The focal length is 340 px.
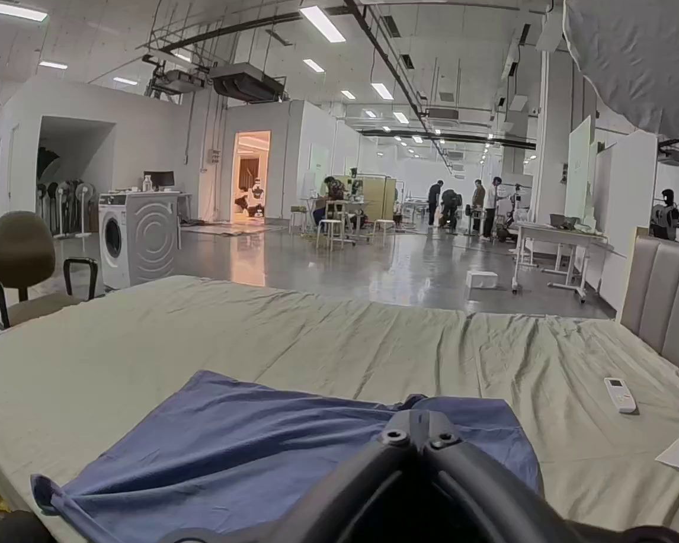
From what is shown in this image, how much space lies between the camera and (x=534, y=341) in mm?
865

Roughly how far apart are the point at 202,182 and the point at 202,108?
1799 mm

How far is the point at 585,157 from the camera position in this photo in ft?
10.392

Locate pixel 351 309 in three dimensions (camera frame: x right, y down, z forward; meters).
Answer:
(0.040, 0.132, 1.155)

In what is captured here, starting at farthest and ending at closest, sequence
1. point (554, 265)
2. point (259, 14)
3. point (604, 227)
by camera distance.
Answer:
point (259, 14) > point (554, 265) > point (604, 227)

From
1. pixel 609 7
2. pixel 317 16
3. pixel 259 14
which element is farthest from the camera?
pixel 259 14

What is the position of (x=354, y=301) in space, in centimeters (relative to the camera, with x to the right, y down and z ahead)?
(5.4, 11.2, 124.6)

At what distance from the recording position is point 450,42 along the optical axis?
6.456m

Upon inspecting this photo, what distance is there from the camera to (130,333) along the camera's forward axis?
869mm

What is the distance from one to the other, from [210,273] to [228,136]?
5375 millimetres

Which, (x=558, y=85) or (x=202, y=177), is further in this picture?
(x=202, y=177)

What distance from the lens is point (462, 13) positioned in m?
5.355

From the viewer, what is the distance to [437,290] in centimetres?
333.7

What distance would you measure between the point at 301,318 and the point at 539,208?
5620mm

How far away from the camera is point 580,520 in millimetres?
283

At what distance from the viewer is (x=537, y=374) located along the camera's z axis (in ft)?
2.222

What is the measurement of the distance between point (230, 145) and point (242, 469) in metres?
8.485

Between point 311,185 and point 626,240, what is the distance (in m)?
6.670

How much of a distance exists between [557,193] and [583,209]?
85.61 inches

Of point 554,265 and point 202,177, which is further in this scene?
point 202,177

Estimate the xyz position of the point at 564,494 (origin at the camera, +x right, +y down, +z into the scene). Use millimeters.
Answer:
(300, 330, 335)

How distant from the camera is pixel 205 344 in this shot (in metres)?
0.846

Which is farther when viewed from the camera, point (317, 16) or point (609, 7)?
point (317, 16)
